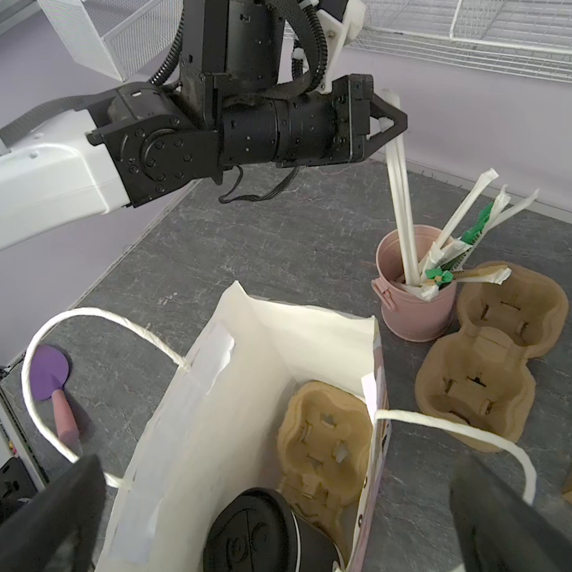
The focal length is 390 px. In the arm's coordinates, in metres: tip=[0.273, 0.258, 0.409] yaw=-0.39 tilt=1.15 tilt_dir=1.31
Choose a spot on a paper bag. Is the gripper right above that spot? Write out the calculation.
Paper bag: at (195, 404)
Where the gripper would land: (376, 557)
Error right in the picture ≈ -0.107 m
Error up in the picture ≈ 0.081 m
Picture right, in the arm's axes = (cos(yaw), sin(yaw)) = (cos(-0.39), sin(-0.39)) = (0.925, -0.380)
Picture up, in the arm's axes = (-sin(yaw), cos(yaw)) = (0.380, 0.925)
Move = error right · picture right + error up · picture up = -0.107 · (0.925, -0.380) + 0.081 · (0.380, 0.925) = (-0.068, 0.116) m
New position = tip + move = (0.273, 0.258) + (-0.068, 0.116) = (0.205, 0.374) m
Length of the move = √((-0.068)² + 0.116²) = 0.134 m
Lined up (within 0.02 m)? 0.134 ≥ 0.02, so no
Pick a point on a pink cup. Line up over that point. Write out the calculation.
Pink cup: at (413, 309)
Where the gripper would land: (376, 557)
Error right in the picture ≈ 0.084 m
Error up in the picture ≈ 0.219 m
Picture right, in the arm's axes = (cos(yaw), sin(yaw)) = (cos(-0.39), sin(-0.39)) = (0.925, -0.380)
Picture up, in the arm's axes = (-sin(yaw), cos(yaw)) = (0.380, 0.925)
Move = error right · picture right + error up · picture up = 0.084 · (0.925, -0.380) + 0.219 · (0.380, 0.925) = (0.161, 0.171) m
New position = tip + move = (0.273, 0.258) + (0.161, 0.171) = (0.434, 0.429) m
Length of the move = √(0.161² + 0.171²) = 0.235 m
Lined up already (within 0.02 m)? 0.235 ≥ 0.02, so no
